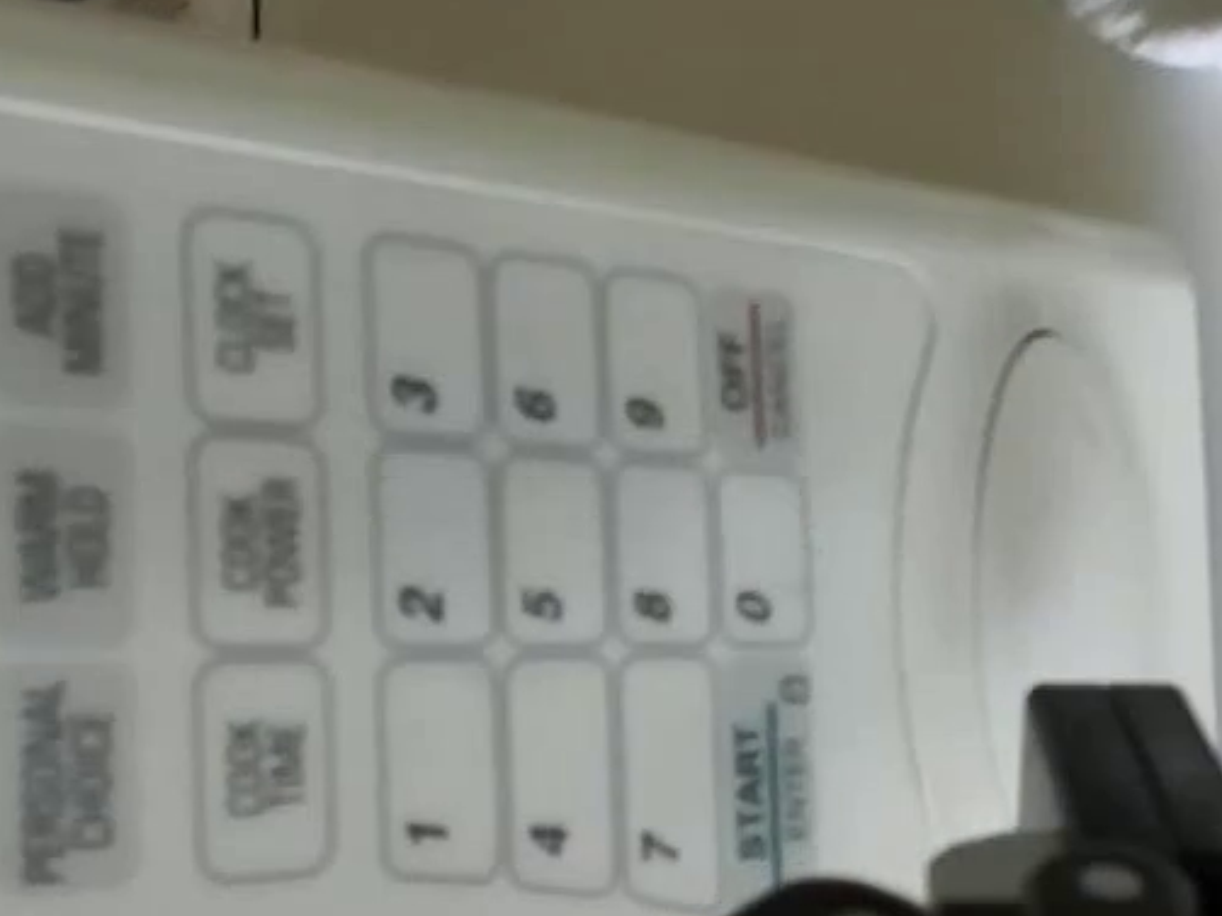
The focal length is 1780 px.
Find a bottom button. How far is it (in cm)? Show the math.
Pixel: (669, 700)
Opposite edges: (666, 661), (673, 904)
Span in the image = sqrt((673 - 666)**2 + (904 - 661)**2) = 243 px
Actual span ~ 2.4 cm
Distance = focal length * actual span / span in the image = 1780 * 2.4 / 243 = 17.6 cm
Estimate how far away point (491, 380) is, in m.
0.165
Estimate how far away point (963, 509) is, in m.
0.200
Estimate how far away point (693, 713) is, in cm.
17.7
